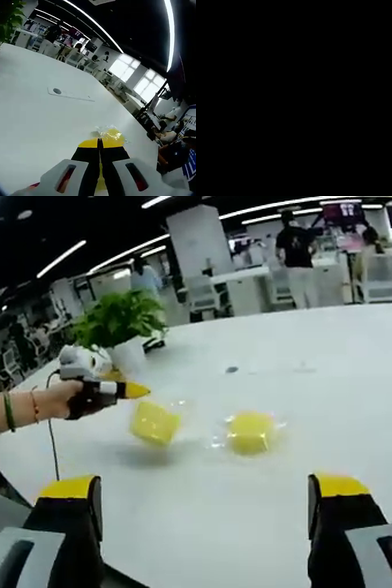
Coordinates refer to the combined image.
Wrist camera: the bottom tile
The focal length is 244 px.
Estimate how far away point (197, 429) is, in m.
0.53
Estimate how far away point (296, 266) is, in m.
2.62
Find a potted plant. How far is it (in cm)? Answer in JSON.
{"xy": [121, 322], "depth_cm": 86.8}
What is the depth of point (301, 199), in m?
4.79
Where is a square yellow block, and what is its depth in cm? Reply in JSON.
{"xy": [155, 423], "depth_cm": 46.5}
